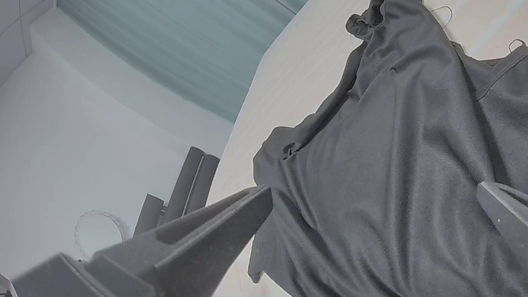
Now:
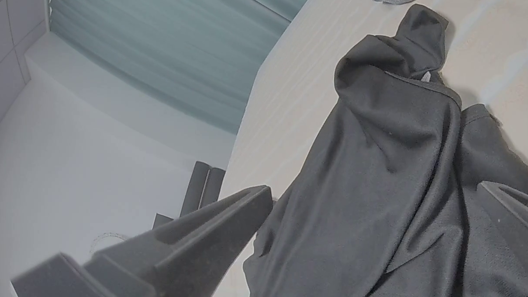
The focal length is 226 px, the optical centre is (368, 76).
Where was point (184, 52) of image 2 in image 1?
[190, 37]
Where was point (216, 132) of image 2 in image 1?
[214, 120]
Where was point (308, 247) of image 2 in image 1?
[325, 140]
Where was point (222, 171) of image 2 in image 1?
[216, 159]
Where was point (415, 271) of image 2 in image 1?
[417, 104]
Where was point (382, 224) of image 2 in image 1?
[391, 90]
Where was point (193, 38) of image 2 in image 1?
[201, 24]
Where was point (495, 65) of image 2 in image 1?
out of view
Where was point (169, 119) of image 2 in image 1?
[167, 104]
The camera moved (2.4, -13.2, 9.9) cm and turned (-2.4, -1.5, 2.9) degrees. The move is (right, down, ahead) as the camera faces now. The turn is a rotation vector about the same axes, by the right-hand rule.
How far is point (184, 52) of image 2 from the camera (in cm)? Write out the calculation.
In image 1: (190, 37)
Lens distortion: too large to triangulate
Depth ≈ 162.8 cm
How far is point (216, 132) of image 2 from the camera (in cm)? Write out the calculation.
In image 1: (214, 120)
Lens distortion: too large to triangulate
Depth ≈ 221.1 cm
